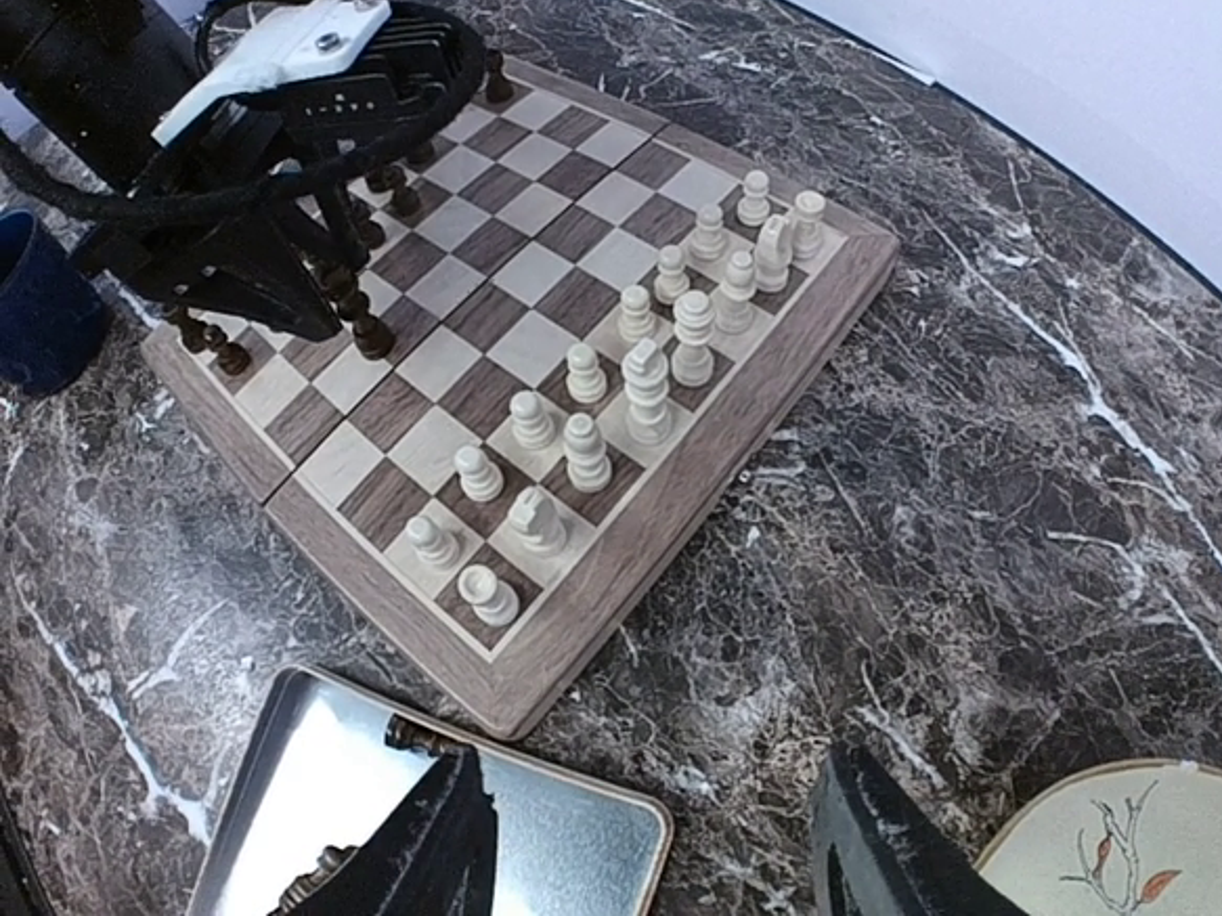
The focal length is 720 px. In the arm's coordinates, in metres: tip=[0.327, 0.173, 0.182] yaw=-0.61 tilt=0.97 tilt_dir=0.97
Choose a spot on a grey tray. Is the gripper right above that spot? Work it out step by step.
Grey tray: pixel (583, 843)
Going straight down, the gripper lands at: (658, 785)
Error right in the picture ≈ -0.027 m
Error up in the picture ≈ -0.024 m
Picture right, in the arm's axes = (cos(yaw), sin(yaw)) = (cos(-0.61), sin(-0.61)) = (0.820, -0.573)
Picture up, in the arm's axes = (-sin(yaw), cos(yaw)) = (0.573, 0.820)
Move = error right * picture right + error up * picture up = -0.027 * (0.820, -0.573) + (-0.024) * (0.573, 0.820) = (-0.036, -0.004) m
Target = tip + move = (0.327, 0.173) + (-0.036, -0.004) = (0.291, 0.169) m
Distance to move = sqrt((-0.036)^2 + (-0.004)^2) = 0.036 m
Lined up (within 0.02 m)? 0.036 >= 0.02, so no
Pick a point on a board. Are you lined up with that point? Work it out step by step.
Board: pixel (556, 191)
Going straight down, the gripper lands at: (658, 785)
Error right in the picture ≈ -0.051 m
Error up in the picture ≈ 0.273 m
Picture right, in the arm's axes = (cos(yaw), sin(yaw)) = (cos(-0.61), sin(-0.61)) = (0.820, -0.573)
Picture up, in the arm's axes = (-sin(yaw), cos(yaw)) = (0.573, 0.820)
Move = error right * picture right + error up * picture up = -0.051 * (0.820, -0.573) + 0.273 * (0.573, 0.820) = (0.115, 0.253) m
Target = tip + move = (0.327, 0.173) + (0.115, 0.253) = (0.442, 0.426) m
Distance to move = sqrt(0.115^2 + 0.253^2) = 0.278 m
Lined up (within 0.02 m)? 0.278 >= 0.02, so no
